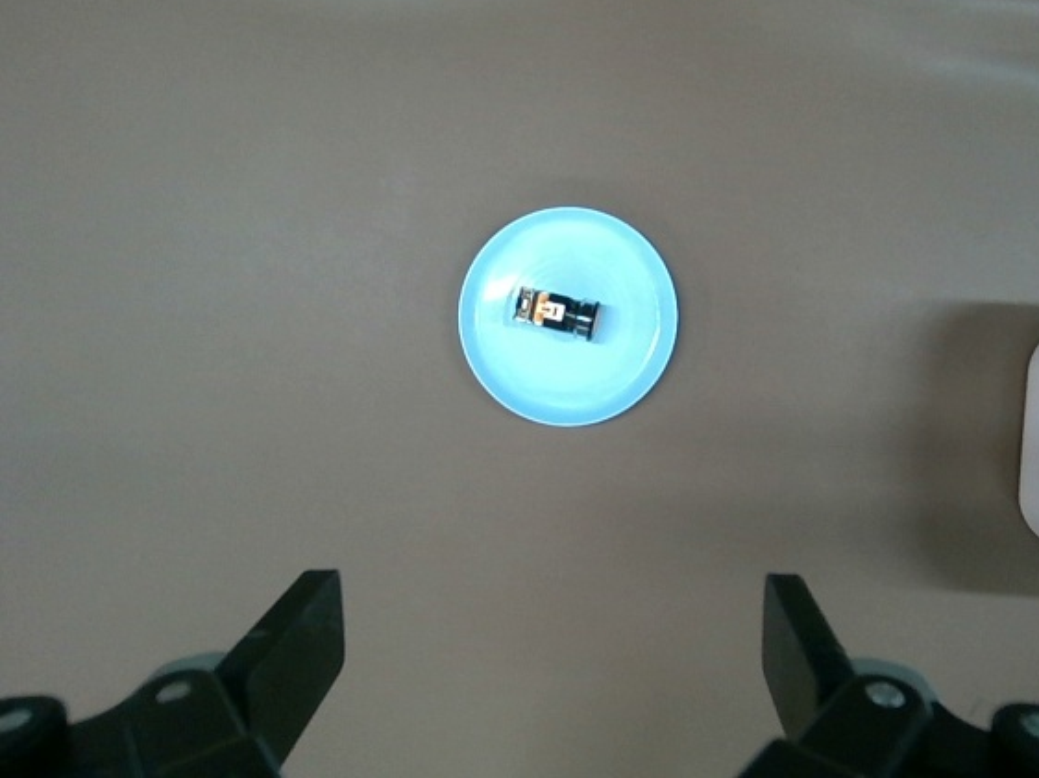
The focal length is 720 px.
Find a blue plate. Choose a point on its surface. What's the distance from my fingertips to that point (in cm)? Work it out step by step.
Where the fingertips would meet: at (552, 613), depth ≈ 16.4 cm
Blue plate: at (618, 383), depth ≈ 62.2 cm
Forward = object depth - fingertip depth = 62.2 - 16.4 = 45.8 cm
Right of the fingertips ≈ 2.8 cm
Down from the fingertips ≈ -2.7 cm
Total distance = √(forward² + right² + down²) = √(45.8² + 2.8² + (-2.7)²) = 46.0 cm
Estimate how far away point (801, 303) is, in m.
0.629
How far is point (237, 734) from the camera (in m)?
0.095
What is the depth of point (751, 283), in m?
0.629
